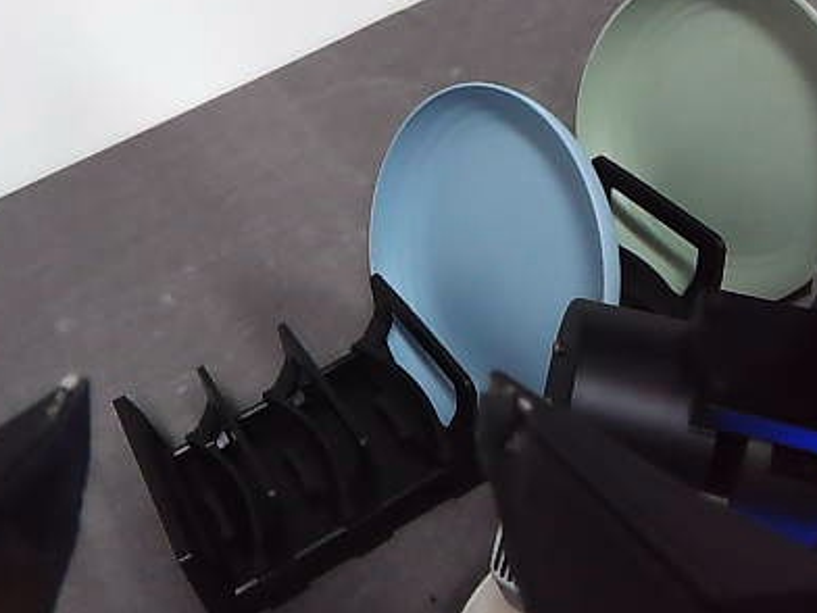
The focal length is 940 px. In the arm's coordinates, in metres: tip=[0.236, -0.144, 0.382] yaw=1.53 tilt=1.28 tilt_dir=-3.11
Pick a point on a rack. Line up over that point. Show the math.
Rack: at (292, 486)
Spot straight below the gripper: below the picture
Gap right in the picture ≈ -0.076 m
Gap up in the picture ≈ 0.253 m
Picture right, in the arm's axes = (cos(yaw), sin(yaw)) = (cos(1.53), sin(1.53)) = (0.041, 0.999)
Picture up, in the arm's axes = (-sin(yaw), cos(yaw)) = (-0.999, 0.041)
Move = gap right × picture right + gap up × picture up = -0.076 × (0.041, 0.999) + 0.253 × (-0.999, 0.041) = (-0.256, -0.066) m
New position = tip + move = (0.236, -0.144) + (-0.256, -0.066) = (-0.020, -0.210) m
Distance to move = √((-0.256)² + (-0.066)²) = 0.264 m
Already lined up (within 0.02 m)? 0.264 ≥ 0.02, so no
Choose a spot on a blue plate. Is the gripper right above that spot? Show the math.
Blue plate: at (488, 226)
Spot straight below the gripper: below the picture
Gap right in the picture ≈ 0.061 m
Gap up in the picture ≈ 0.343 m
Picture right, in the arm's axes = (cos(yaw), sin(yaw)) = (cos(1.53), sin(1.53)) = (0.041, 0.999)
Picture up, in the arm's axes = (-sin(yaw), cos(yaw)) = (-0.999, 0.041)
Move = gap right × picture right + gap up × picture up = 0.061 × (0.041, 0.999) + 0.343 × (-0.999, 0.041) = (-0.340, 0.075) m
New position = tip + move = (0.236, -0.144) + (-0.340, 0.075) = (-0.104, -0.069) m
Distance to move = √((-0.340)² + 0.075²) = 0.348 m
Lined up (within 0.02 m)? 0.348 ≥ 0.02, so no
